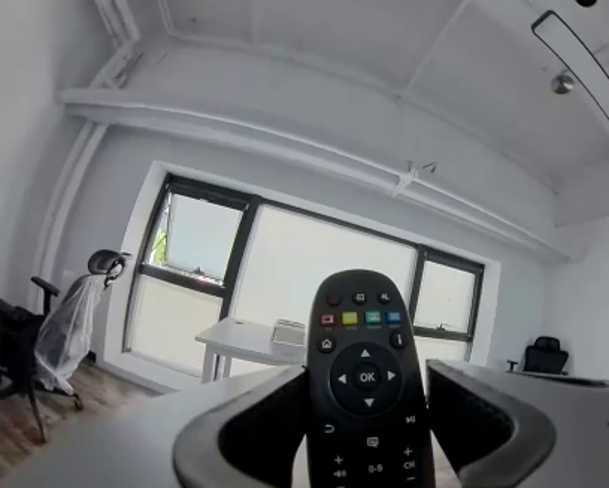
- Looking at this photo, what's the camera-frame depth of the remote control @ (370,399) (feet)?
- 0.3 feet
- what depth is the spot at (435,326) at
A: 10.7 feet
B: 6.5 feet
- B
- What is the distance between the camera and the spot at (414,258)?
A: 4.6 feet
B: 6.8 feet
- B
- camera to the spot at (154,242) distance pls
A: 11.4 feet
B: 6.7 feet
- B
